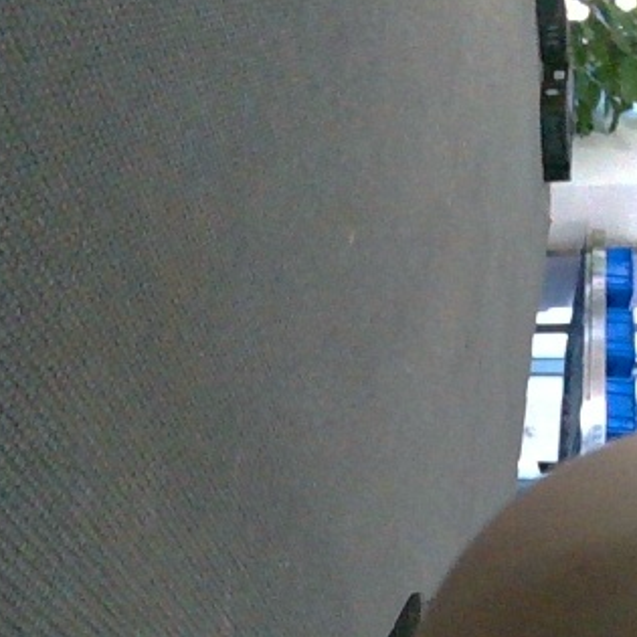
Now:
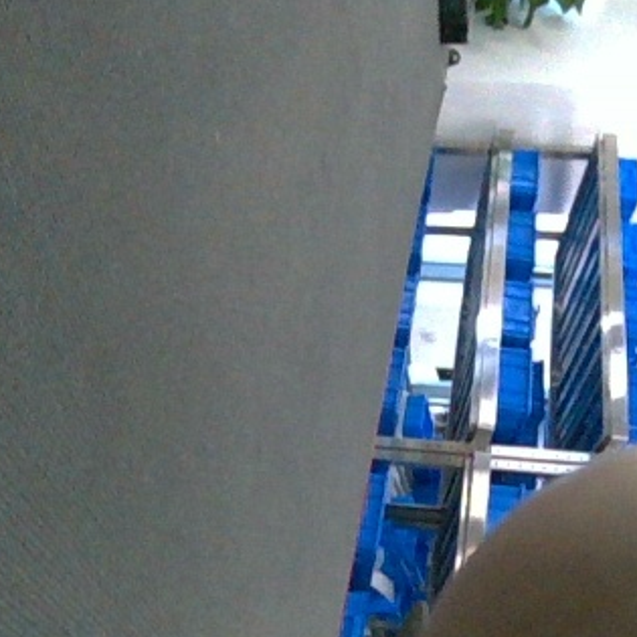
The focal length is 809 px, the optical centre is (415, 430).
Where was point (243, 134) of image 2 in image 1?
[416, 354]
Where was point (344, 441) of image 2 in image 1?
hidden
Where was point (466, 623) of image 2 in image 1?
on the gripper
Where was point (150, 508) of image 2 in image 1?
out of view
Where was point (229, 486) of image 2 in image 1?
out of view
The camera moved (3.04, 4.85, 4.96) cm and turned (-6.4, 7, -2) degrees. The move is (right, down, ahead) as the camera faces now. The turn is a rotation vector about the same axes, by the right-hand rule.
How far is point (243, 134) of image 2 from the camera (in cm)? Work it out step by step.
In image 1: (416, 354)
Lens distortion: small
Corrected for the turn = (416, 354) rotated by (6.4, -7, 2) degrees = (320, 259)
Disparity in y = 259 - 134 = 125 px
Pixels from centre = 259 - 430 = -171 px
Depth = (focal length * move down - pixels from centre * move ahead) / disparity = (809 * 4.85 - (-171) * 4.96) / 125 = (3923.65 - (-848.16)) / 125 = 4771.81 / 125 = 38.2 cm
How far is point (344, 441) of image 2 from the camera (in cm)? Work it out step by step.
In image 1: hidden, so can't triangulate
Depth ≈ 69.1 cm
